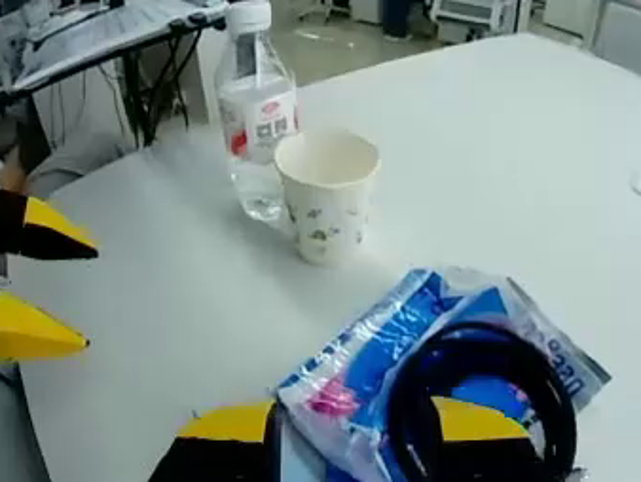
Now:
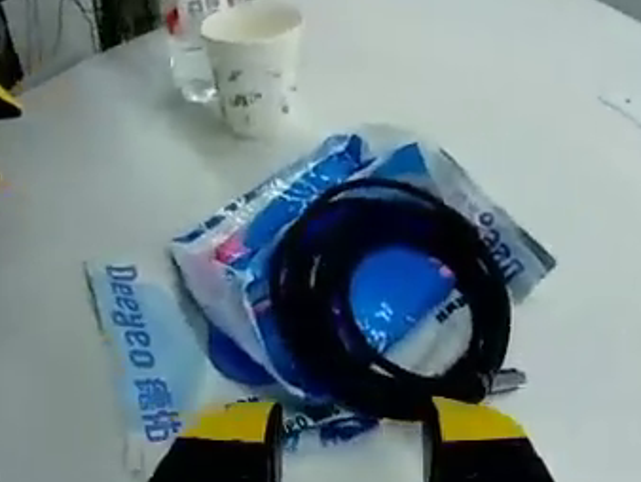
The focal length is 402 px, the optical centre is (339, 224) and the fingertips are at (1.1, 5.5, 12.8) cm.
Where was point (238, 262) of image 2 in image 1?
[354, 413]
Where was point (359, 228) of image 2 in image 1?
[452, 368]
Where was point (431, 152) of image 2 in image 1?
[506, 291]
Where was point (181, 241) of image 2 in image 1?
[284, 387]
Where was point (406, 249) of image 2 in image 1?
[490, 379]
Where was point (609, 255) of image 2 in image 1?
out of view
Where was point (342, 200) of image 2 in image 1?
[435, 343]
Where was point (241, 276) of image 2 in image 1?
[367, 431]
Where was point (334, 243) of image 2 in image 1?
[434, 385]
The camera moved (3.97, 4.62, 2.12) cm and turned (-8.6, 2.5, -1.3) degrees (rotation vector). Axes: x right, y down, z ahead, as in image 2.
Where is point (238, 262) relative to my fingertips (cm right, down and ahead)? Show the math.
In image 1: (354, 413)
Lens distortion: significant, but it mostly cancels in the depth
Without the rotation = (354, 413) rotated by (8.6, -2.5, 1.3) degrees = (333, 344)
Disparity in x = 333 - 238 = 95 px
Pixels from centre = 333 - 339 = -6 px
Depth = (focal length * move right - pixels from centre * move ahead) / disparity = (402 * 3.97 - (-6) * 2.12) / 95 = (1595.94 - (-12.72)) / 95 = 1608.66 / 95 = 16.9 cm
Right of the camera ≈ -4.4 cm
Down from the camera ≈ 1.7 cm
Offset = (right, down, depth) - fingertips = (-4.4, 1.7, 16.9) - (1.1, 5.5, 12.8) = (-5.5, -3.8, 4.1) cm
Would closing now pinch that exact spot? no
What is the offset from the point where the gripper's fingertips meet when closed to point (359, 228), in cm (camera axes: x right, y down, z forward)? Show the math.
In image 1: (452, 368)
Lens distortion: too large to triangulate
Depth by eye ≈ 19.2 cm
Right of the camera = (x - centre x) * depth / focal length = (359 - 339) * 19.2 / 402 = 1.0 cm
Down from the camera = (y - centre y) * depth / focal length = (228 - 224) * 19.2 / 402 = 0.2 cm
Offset = (right, down, depth) - fingertips = (1.0, 0.2, 19.2) - (1.1, 5.5, 12.8) = (-0.1, -5.3, 6.4) cm
Would closing now pinch that exact spot? no
